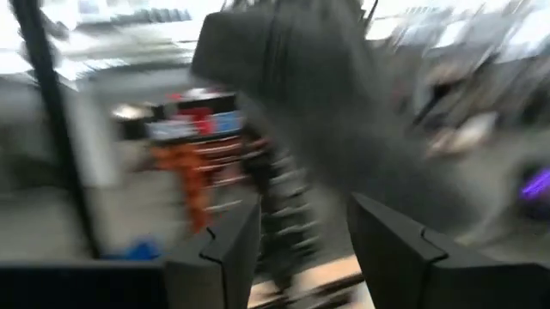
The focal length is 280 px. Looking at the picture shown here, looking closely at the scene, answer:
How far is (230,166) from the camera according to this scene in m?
2.331

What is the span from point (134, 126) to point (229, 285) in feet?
17.947

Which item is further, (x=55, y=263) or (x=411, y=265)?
(x=411, y=265)

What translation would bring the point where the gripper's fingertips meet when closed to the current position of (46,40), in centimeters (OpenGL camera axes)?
(-39.7, 21.4, -35.3)

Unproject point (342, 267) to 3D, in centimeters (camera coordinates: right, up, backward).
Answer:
(19.6, -32.8, -81.8)

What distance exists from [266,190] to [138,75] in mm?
4889

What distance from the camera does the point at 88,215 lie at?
1.668 ft

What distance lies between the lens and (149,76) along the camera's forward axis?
4730 mm

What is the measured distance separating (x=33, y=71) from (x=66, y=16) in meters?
3.694

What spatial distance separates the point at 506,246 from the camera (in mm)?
2259

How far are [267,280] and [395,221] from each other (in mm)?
649

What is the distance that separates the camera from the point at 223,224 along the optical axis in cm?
7.6

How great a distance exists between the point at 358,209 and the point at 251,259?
39 millimetres

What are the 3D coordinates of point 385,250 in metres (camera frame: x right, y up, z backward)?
(0.030, -0.026, -0.075)

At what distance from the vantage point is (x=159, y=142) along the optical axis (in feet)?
8.574

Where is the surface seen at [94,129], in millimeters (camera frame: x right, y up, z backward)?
(-3182, 483, -4803)

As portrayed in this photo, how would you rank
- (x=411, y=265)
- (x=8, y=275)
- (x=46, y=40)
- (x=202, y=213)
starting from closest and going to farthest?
(x=8, y=275) → (x=411, y=265) → (x=46, y=40) → (x=202, y=213)

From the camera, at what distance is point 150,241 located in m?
2.513

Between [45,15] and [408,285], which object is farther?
[45,15]

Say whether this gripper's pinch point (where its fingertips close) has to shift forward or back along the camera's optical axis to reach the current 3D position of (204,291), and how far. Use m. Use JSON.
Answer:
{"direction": "back", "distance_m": 0.062}

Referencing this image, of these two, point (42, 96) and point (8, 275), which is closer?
point (8, 275)

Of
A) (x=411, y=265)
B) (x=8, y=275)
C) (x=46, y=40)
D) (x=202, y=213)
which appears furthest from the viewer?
(x=202, y=213)

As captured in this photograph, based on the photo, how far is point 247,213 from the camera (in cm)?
8.3

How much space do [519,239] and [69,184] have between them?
310.3 centimetres

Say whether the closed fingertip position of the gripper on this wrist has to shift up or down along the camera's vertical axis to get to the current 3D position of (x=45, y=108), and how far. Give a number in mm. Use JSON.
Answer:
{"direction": "up", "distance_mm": 101}

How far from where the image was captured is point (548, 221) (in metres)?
2.159

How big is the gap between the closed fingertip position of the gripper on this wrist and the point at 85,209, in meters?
0.542
